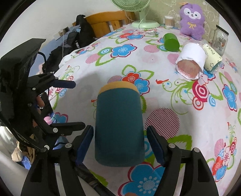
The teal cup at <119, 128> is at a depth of 10cm.
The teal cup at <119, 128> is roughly 6cm across.
